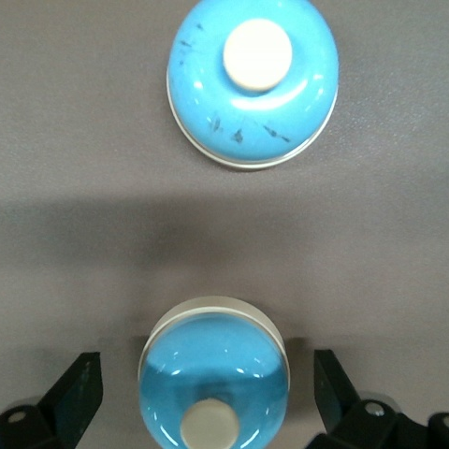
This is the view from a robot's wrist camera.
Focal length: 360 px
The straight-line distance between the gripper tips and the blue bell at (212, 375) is 4.1 centimeters.
